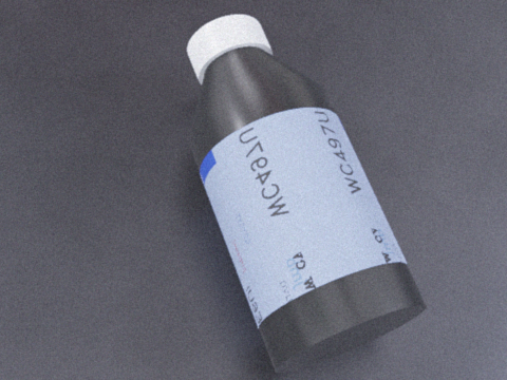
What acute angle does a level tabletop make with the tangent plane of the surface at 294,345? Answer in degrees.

57

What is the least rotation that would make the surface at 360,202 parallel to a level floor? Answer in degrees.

31

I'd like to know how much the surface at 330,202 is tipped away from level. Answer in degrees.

5

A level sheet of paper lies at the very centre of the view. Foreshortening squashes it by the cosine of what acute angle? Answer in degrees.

26

